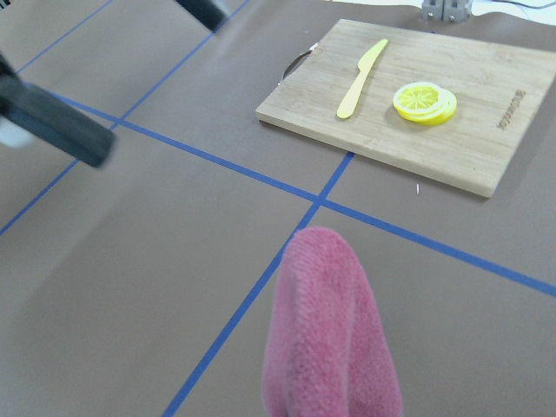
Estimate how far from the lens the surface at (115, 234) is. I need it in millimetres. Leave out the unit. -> 526
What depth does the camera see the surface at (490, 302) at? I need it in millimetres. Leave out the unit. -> 361
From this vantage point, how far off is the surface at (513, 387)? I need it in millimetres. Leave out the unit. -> 318
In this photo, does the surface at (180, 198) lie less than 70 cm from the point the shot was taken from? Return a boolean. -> true
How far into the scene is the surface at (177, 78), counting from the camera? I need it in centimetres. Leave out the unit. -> 70.5
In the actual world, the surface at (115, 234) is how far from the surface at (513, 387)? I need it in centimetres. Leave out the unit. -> 46.5
